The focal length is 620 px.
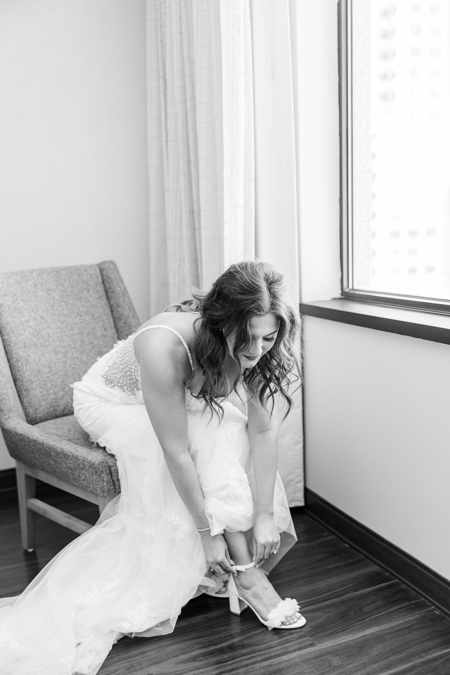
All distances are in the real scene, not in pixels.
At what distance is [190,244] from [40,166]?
0.72m

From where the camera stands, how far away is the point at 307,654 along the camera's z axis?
5.12 feet

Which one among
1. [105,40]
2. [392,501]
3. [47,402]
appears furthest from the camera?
[105,40]

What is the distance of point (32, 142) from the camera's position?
8.47 ft

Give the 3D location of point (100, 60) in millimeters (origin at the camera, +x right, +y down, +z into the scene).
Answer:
(-535, -1190, 2662)

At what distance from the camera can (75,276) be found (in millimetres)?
2445

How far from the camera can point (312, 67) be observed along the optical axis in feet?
6.97

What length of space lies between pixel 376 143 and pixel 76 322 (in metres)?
1.26

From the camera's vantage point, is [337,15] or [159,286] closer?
[337,15]

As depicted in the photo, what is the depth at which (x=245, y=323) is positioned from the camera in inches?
56.2

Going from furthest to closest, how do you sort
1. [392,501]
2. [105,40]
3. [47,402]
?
[105,40]
[47,402]
[392,501]

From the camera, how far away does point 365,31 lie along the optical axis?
2.07m

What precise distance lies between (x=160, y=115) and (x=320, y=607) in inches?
79.1

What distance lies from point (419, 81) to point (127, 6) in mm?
1455

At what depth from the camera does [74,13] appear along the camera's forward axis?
2586 millimetres

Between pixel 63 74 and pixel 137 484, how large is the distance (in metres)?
1.80

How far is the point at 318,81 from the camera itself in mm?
2143

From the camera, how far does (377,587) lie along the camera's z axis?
6.02 ft

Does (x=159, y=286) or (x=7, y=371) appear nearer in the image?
(x=7, y=371)

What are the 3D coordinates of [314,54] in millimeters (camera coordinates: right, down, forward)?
(306, -970, 2119)

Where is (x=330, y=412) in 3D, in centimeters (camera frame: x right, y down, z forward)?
(37, 26, 217)

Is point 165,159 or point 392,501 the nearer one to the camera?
point 392,501

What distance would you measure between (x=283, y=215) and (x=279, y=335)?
0.78m
